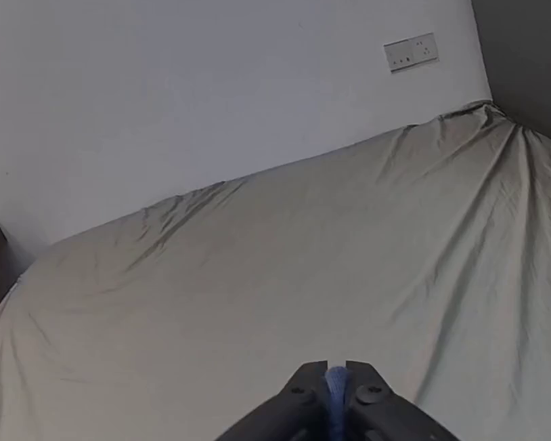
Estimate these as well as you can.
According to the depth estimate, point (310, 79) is 122.7 cm from the camera.
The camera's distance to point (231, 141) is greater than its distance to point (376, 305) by 75.0 cm.
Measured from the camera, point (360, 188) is 98.7 cm away.
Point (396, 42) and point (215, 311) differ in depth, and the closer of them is point (215, 311).
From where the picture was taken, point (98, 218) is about 156.3 cm away.
